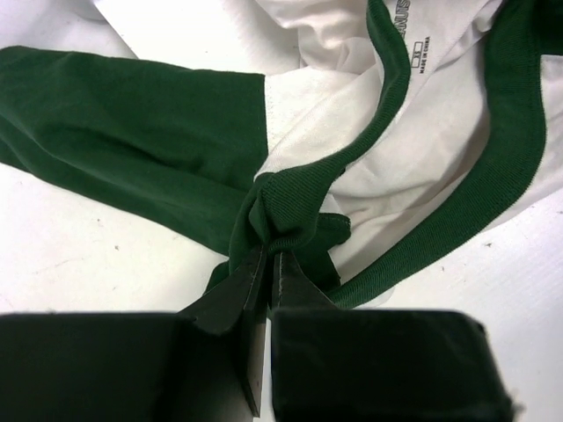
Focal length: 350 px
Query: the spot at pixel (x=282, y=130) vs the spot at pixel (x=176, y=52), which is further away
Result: The spot at pixel (x=176, y=52).
